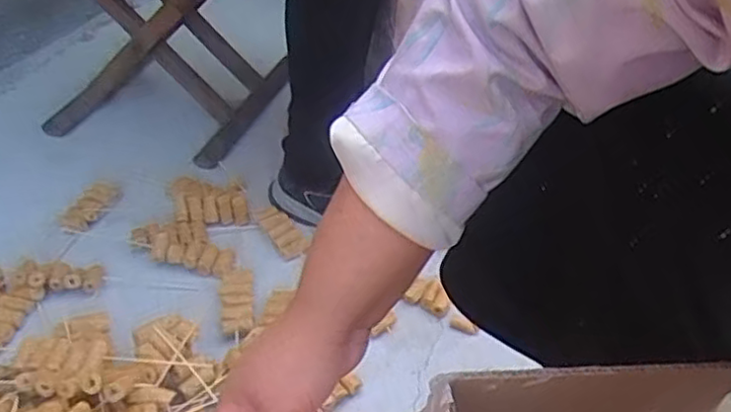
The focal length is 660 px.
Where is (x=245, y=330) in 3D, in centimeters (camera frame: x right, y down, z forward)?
(-13.9, 14.5, 78.0)

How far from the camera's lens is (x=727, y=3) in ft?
0.779

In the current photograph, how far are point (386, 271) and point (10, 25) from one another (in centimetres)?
109.5

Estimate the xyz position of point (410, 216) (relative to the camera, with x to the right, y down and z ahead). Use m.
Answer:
(0.026, 0.006, 0.375)

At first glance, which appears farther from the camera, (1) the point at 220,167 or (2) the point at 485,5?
(1) the point at 220,167

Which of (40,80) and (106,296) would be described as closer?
(106,296)

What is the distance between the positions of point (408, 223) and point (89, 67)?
117.4 cm

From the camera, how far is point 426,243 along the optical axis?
39.0 centimetres

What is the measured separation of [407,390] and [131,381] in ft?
0.950

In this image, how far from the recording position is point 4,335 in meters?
0.792

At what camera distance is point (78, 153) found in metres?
1.100

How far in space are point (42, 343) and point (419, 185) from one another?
1.622 ft

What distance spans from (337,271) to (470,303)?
0.695 feet

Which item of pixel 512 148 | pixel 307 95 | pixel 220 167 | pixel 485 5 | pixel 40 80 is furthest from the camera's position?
pixel 40 80

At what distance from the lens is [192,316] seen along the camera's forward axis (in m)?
0.833

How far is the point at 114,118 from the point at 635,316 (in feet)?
3.025

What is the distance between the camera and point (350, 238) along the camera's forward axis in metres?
0.376

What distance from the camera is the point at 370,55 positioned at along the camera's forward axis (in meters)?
0.806

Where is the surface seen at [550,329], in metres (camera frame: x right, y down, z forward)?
(0.132, 0.088, 0.465)

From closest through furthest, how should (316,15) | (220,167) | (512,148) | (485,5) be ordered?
(485,5)
(512,148)
(316,15)
(220,167)

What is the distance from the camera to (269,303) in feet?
2.688

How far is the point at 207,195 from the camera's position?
952mm

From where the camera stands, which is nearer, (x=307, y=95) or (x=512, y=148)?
(x=512, y=148)
